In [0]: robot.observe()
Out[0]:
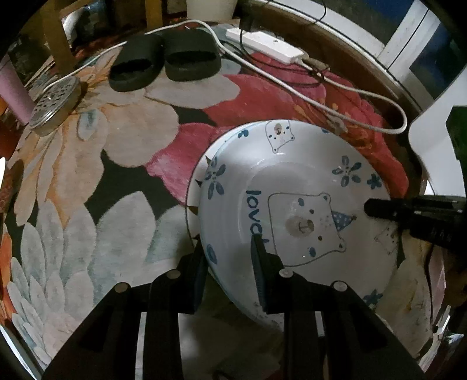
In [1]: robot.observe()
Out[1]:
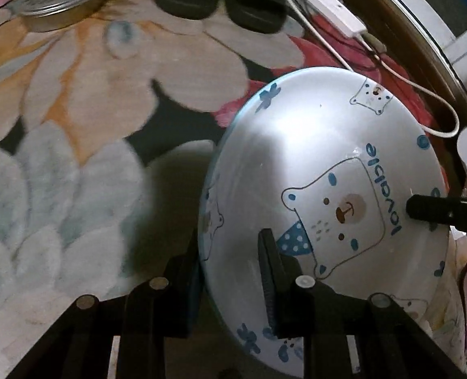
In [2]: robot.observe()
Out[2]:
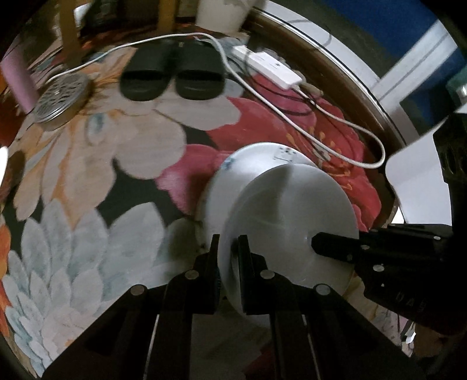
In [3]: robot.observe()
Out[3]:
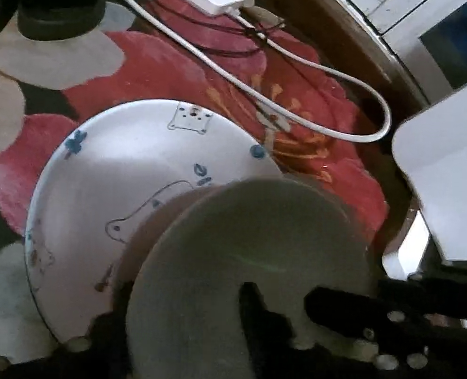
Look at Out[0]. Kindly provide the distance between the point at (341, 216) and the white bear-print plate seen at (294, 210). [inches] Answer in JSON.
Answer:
{"answer_in": 2.1}
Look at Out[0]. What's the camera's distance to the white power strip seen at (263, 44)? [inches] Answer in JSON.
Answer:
{"answer_in": 11.1}
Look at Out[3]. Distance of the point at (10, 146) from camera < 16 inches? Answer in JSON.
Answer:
{"answer": true}
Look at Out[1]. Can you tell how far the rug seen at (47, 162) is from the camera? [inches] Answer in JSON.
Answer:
{"answer_in": 6.9}
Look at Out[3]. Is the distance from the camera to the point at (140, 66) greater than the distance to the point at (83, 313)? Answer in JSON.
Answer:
{"answer": true}
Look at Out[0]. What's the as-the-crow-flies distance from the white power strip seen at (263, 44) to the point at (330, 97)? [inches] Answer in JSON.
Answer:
{"answer_in": 7.3}
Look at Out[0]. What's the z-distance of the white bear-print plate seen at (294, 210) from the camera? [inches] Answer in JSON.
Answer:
{"answer_in": 6.0}
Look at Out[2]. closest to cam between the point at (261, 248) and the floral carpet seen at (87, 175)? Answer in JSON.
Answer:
{"answer": "point at (261, 248)"}
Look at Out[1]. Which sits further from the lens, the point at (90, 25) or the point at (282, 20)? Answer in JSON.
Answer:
{"answer": "point at (282, 20)"}
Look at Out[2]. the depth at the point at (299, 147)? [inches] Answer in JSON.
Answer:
{"answer_in": 12.0}
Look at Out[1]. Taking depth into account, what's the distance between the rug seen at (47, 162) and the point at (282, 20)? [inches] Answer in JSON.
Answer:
{"answer_in": 13.7}
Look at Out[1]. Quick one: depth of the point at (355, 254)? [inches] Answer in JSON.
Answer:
{"answer_in": 5.8}
